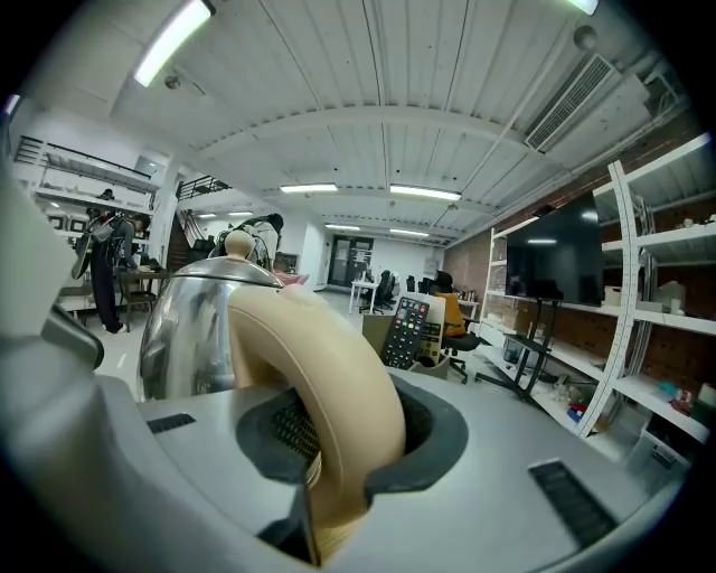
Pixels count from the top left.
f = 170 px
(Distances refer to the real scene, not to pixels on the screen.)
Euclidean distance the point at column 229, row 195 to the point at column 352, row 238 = 14 feet
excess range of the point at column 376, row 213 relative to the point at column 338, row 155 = 8 feet
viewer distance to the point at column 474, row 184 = 8 feet
